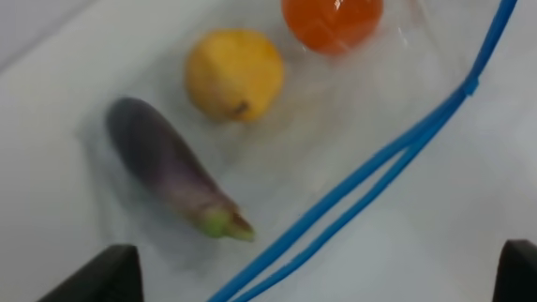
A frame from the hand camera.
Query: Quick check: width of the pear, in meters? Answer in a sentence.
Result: The true width of the pear is 0.070 metres.
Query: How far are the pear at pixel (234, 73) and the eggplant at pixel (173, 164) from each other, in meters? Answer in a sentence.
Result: From the pear to the eggplant it is 0.074 metres.
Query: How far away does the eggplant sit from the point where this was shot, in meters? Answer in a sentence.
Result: The camera is separated from the eggplant by 0.387 metres.
